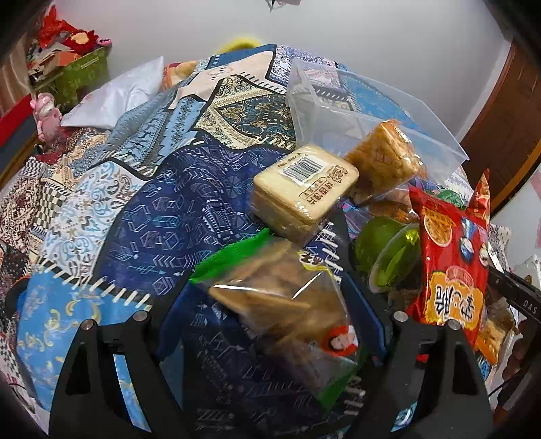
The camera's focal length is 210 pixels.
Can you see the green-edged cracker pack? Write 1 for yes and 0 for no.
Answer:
1
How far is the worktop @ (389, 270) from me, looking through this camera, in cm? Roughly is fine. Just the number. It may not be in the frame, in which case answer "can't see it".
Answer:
can't see it
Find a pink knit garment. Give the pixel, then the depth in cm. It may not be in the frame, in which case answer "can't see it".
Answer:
can't see it
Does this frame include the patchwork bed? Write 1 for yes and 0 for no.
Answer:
1
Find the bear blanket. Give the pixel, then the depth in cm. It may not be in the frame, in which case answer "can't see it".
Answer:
can't see it
